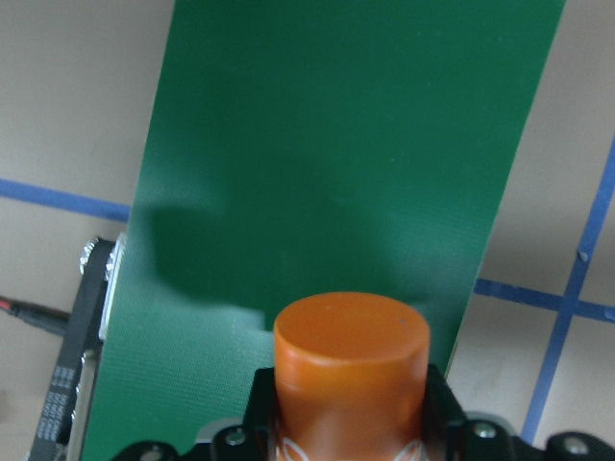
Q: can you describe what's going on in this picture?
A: a gripper at the bottom of the view seems to be holding an orange cylinder over a flat green surface. the floor around it is pale with blue lines across it. on the left there's a dark device with a cable running to it.
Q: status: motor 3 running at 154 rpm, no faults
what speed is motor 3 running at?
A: 154 rpm
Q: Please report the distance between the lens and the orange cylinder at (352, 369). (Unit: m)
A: 0.119 m
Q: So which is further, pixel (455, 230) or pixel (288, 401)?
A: pixel (455, 230)
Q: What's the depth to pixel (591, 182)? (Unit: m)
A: 0.263 m
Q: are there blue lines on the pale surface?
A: yes, there are blue lines on both sides.
